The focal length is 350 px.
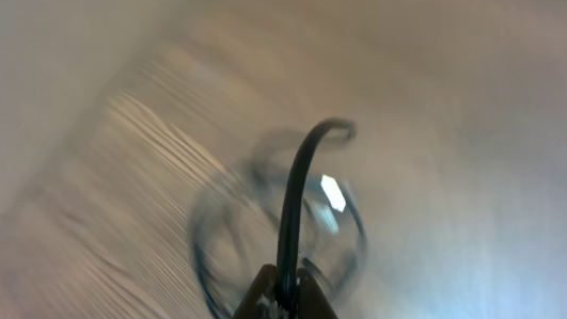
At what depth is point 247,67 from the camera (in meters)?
0.460

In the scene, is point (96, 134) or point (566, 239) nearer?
point (566, 239)

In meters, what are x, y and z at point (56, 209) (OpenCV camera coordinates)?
(-0.290, 0.064, 0.444)

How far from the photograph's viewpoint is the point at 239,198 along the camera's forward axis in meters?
0.397

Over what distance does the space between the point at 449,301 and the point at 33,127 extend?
0.508 m

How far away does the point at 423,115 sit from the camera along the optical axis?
38.6 cm

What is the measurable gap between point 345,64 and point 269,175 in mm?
168

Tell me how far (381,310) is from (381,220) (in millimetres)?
87

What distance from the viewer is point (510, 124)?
362mm

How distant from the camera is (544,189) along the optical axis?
13.13 inches

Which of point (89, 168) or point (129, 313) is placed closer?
point (129, 313)

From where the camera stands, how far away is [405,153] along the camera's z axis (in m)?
0.376

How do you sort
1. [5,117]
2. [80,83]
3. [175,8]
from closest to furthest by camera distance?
[5,117] < [80,83] < [175,8]

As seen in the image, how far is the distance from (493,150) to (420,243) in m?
0.126

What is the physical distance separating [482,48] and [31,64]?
51.9 centimetres

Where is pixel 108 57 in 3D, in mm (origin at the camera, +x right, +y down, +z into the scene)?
(-231, -135, 461)

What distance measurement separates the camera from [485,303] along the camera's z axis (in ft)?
1.020

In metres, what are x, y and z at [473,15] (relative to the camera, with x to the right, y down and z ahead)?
(0.233, -0.177, 0.418)

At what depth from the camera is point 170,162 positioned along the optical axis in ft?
1.419

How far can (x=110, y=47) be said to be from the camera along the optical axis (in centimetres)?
45.7

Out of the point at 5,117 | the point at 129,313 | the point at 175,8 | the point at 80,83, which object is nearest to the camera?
the point at 129,313

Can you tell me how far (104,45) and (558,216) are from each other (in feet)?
1.799
